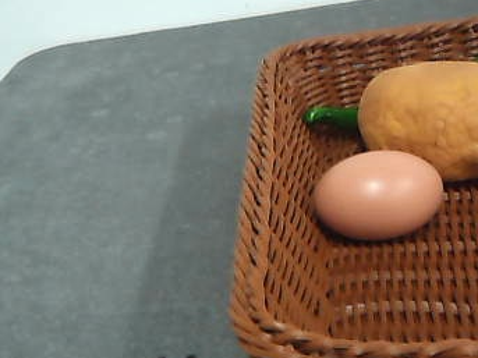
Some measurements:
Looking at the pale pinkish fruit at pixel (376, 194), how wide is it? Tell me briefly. Roughly 6.0 cm.
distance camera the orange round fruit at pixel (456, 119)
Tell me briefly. It's roughly 30.7 cm from the lens.
